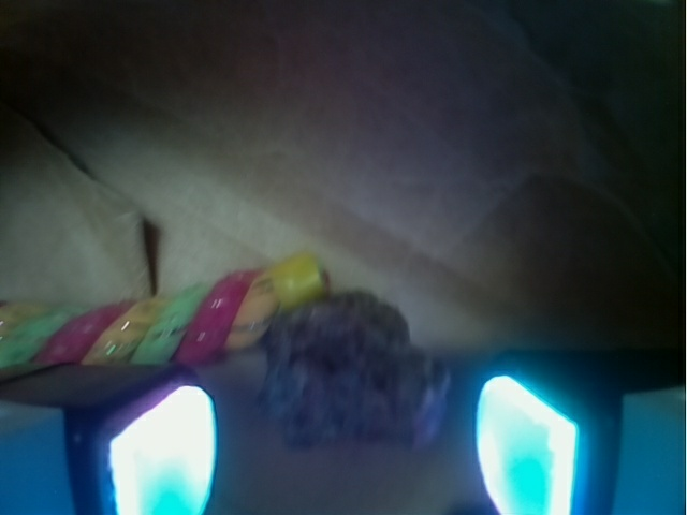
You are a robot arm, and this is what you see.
<question>what depth is point (437,178) at
Give it in centimeters.</question>
<answer>8.2 cm</answer>
<question>For this image, determine the depth of point (195,94). Give it in centimeters.</question>
<answer>8.6 cm</answer>
<question>Based on this photo, what's the distance between point (195,94) and point (547,310), in centimeters?</question>
<answer>9.9 cm</answer>
<question>Compute the depth of point (547,310) in camera coordinates. Give it in centimeters.</question>
<answer>8.0 cm</answer>
<question>Check whether the distance from the camera to point (145,76) exceeds 20 cm. (yes/no)</question>
<answer>No</answer>
<question>Estimate the camera's range to point (178,205). Give it in centimeters.</question>
<answer>9.2 cm</answer>
<question>Please tell me the depth of point (154,149) as seen from the camera. Give it in centimeters.</question>
<answer>9.0 cm</answer>
